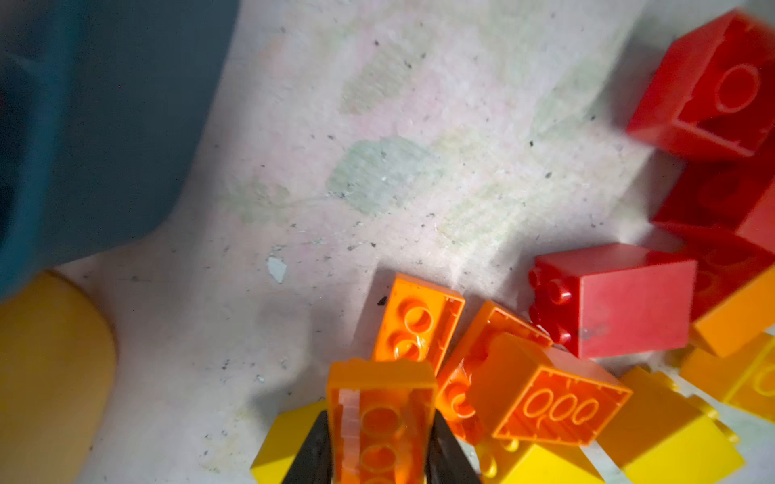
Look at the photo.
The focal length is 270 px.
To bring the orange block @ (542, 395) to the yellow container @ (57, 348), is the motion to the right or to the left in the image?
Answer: Left.
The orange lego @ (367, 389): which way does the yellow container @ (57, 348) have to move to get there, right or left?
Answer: Right.
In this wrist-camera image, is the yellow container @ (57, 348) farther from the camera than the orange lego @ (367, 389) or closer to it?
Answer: Farther.
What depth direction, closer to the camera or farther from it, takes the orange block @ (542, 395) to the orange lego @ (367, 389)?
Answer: Closer.
